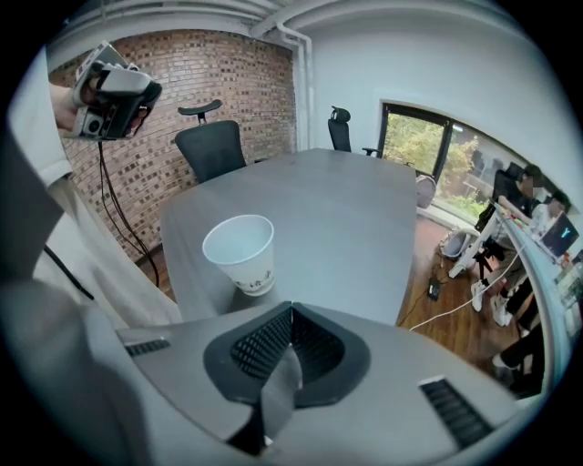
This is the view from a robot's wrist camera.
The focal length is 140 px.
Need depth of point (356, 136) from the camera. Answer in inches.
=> 62.4 inches
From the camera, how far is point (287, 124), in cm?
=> 187.2 centimeters
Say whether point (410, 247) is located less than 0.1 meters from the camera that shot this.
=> no
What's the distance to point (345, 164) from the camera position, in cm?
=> 63.1 centimeters
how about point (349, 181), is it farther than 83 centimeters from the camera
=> no
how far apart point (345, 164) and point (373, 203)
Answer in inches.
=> 16.1 inches
